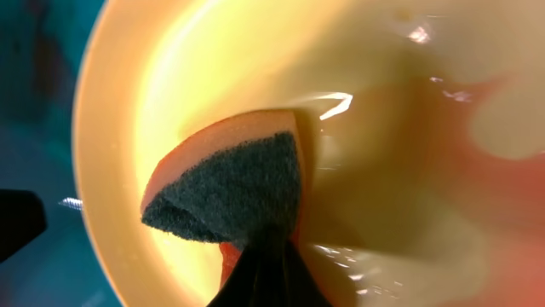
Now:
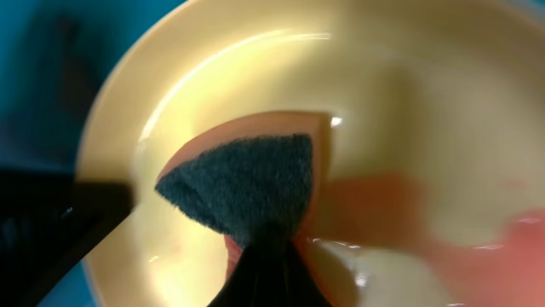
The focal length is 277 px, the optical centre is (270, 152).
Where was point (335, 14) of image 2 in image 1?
out of view
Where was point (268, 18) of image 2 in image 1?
out of view
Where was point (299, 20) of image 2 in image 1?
out of view
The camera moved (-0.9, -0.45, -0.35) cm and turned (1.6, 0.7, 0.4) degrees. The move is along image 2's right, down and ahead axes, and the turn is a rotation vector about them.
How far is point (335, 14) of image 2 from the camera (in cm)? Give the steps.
Same point in image 1: out of view, so can't triangulate
Depth ~ 8.5 cm
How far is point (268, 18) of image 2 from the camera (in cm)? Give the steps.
Same point in image 1: out of view, so can't triangulate
Depth ~ 8.7 cm
